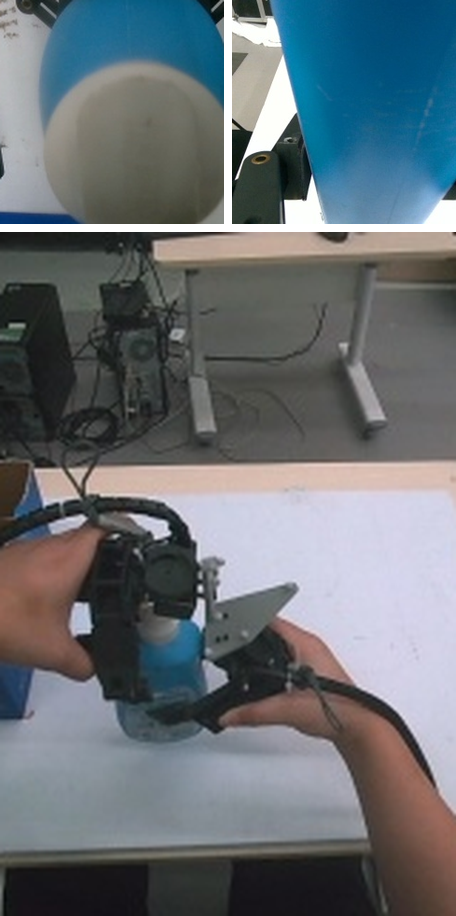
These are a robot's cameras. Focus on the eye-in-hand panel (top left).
Measured from the camera, the closer of the surface at (30, 121) and the surface at (42, 16) is the surface at (42, 16).
Measured from the camera, the closer of the surface at (24, 20) and the surface at (18, 203) is the surface at (24, 20).
Measured from the camera, the closer of the surface at (0, 87) and the surface at (205, 5) is the surface at (205, 5).
The range from the camera to the surface at (21, 181) is 0.32 m.
